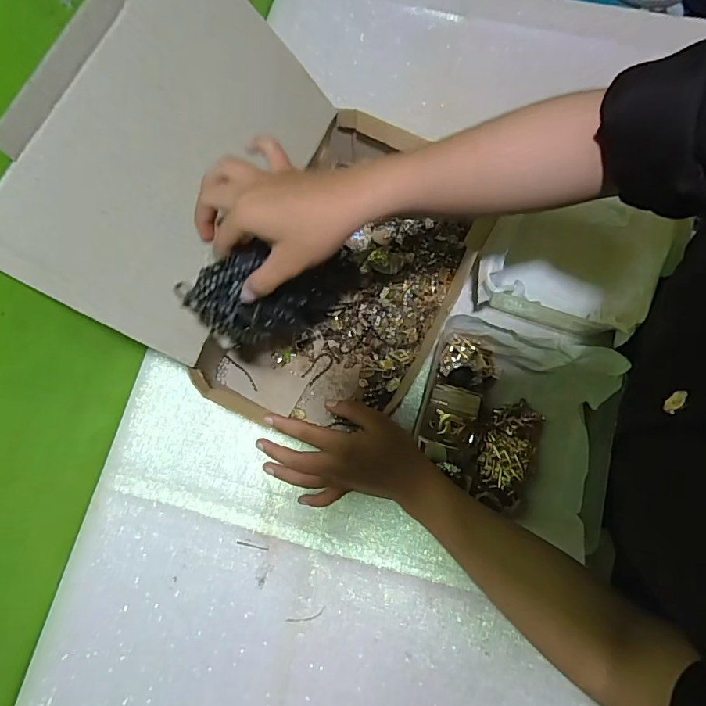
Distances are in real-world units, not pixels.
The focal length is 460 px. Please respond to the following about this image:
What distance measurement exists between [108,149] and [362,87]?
1.296ft

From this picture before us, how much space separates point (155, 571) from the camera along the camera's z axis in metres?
0.506

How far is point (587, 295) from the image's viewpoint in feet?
1.746

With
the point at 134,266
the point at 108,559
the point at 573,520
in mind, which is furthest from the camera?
the point at 108,559

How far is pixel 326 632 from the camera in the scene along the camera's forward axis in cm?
47.9

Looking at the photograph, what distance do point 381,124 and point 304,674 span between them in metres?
0.591

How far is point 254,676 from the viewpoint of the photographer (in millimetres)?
475

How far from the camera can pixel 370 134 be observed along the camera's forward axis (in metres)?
0.506

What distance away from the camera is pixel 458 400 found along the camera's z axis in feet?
1.543

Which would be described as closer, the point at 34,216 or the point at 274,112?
the point at 34,216

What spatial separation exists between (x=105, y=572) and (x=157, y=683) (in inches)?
5.17

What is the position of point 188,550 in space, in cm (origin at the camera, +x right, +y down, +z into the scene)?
(-18.5, 22.5, 50.9)

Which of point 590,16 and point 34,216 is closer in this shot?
point 34,216

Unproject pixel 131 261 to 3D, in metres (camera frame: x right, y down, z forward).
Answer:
(-0.189, -0.078, 0.400)

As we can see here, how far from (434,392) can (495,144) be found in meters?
0.247

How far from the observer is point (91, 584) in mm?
506

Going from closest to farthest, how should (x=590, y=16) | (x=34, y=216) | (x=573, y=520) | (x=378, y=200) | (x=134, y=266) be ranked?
(x=378, y=200) → (x=34, y=216) → (x=134, y=266) → (x=573, y=520) → (x=590, y=16)

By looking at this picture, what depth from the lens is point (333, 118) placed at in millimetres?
497

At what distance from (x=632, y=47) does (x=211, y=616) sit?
867mm

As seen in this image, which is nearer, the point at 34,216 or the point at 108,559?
the point at 34,216

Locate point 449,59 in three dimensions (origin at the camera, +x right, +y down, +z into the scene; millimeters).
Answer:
(134, -399, 639)

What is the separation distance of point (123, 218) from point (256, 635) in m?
0.436

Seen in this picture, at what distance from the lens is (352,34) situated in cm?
64.7
